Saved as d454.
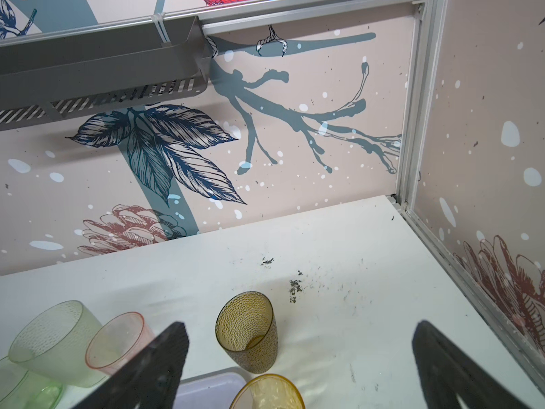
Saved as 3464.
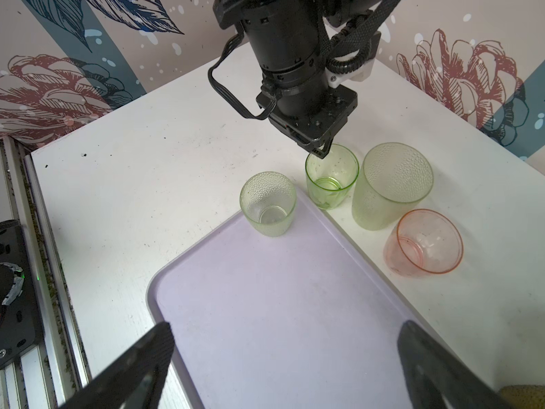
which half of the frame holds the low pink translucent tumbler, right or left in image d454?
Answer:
Left.
